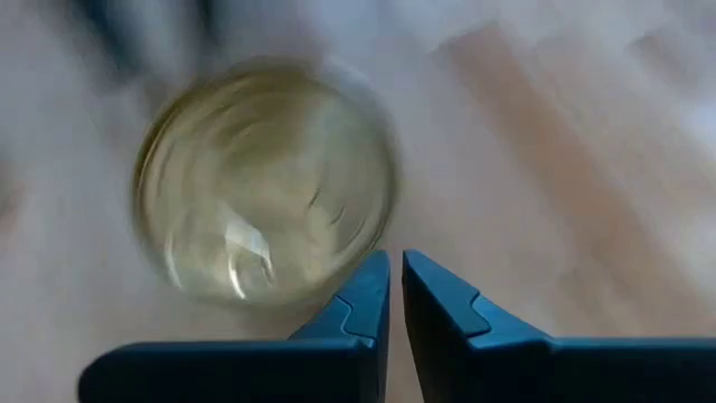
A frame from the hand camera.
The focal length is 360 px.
Estimate the camera's range to the point at 468,158. Reply in plain English.

Its depth is about 164 millimetres.

Kindly provide the distance between the point at 596,141 and the point at 468,158. Reply in plain English.

approx 64 millimetres

how far away is the point at 244,367 from the camera in this shot
Reply in plain English.

It's roughly 36 millimetres from the lens.

In this image, is the point at 397,16 over 400 millimetres away from the camera? True or false?

False

